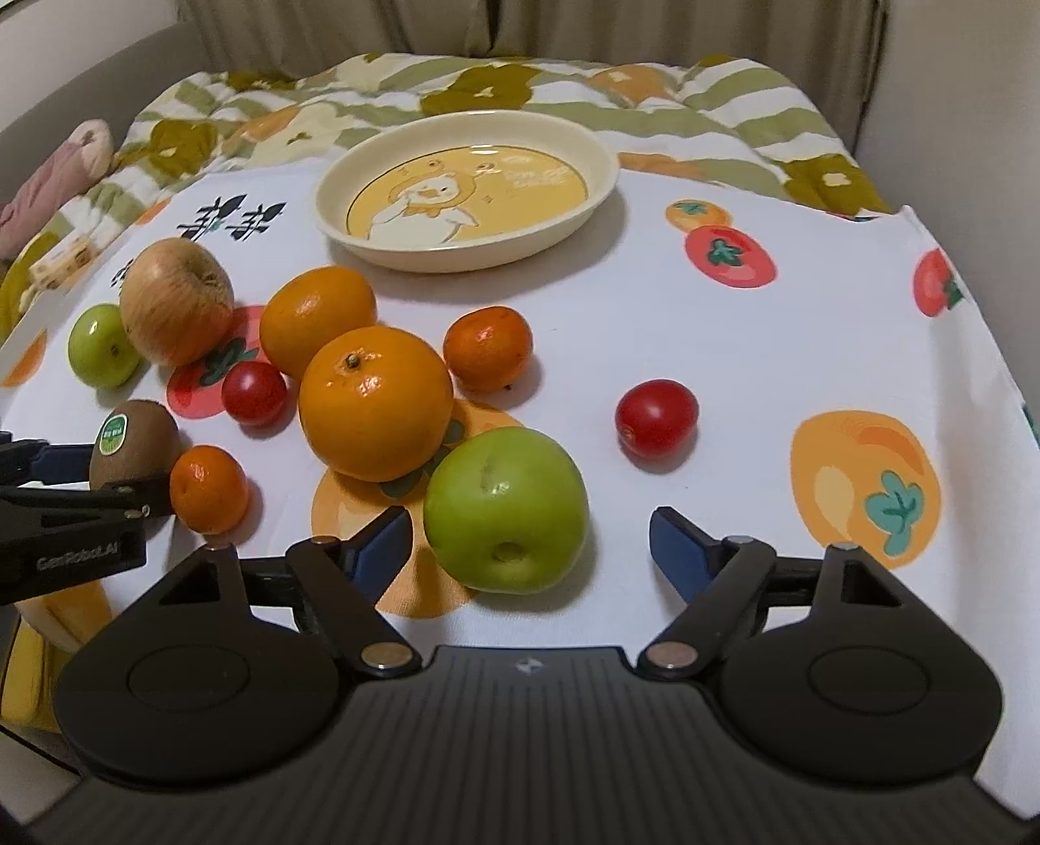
Q: Which direction, right or left in the image, do you nudge the kiwi at pixel (138, 438) to move it nearer the green apple at pixel (507, 503)?
A: right
Q: To push the green apple at pixel (507, 503) closer to the kiwi at pixel (138, 438), which way in the camera image should the gripper shove it, right or left?
A: left
